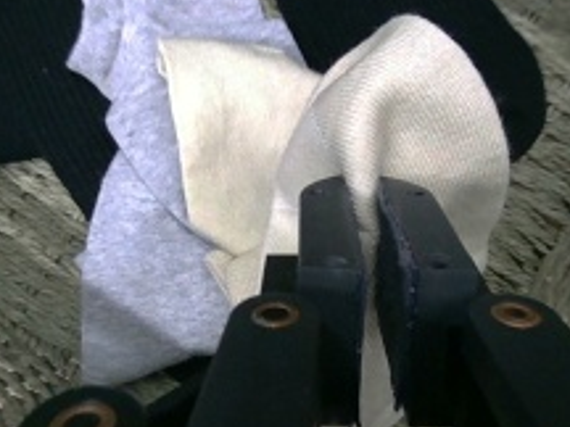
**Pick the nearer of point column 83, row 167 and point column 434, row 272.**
point column 434, row 272

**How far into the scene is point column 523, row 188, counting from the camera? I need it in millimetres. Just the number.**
215

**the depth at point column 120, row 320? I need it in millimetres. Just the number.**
208

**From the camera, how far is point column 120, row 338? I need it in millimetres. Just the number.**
208

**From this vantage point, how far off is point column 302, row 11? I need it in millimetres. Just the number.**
214

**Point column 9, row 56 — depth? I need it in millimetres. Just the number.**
215

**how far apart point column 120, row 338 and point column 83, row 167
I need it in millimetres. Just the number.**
64

